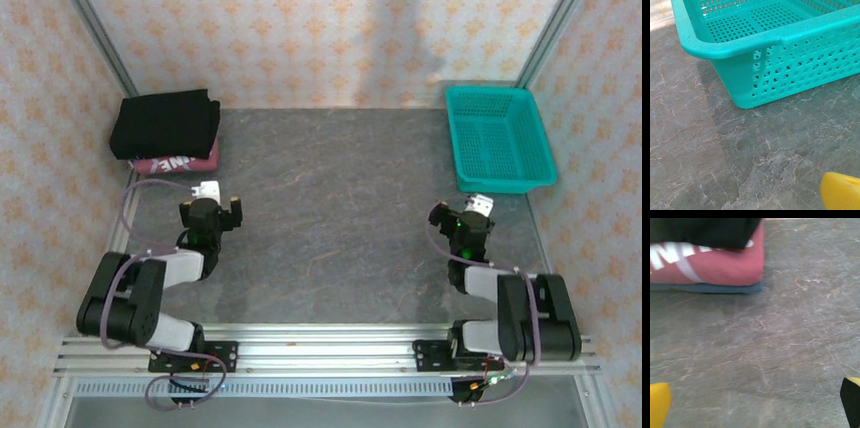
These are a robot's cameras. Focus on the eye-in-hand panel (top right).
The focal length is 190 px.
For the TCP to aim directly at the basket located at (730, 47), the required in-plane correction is 0.1in right and 2.3in up.
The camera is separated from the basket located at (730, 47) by 4.6in.
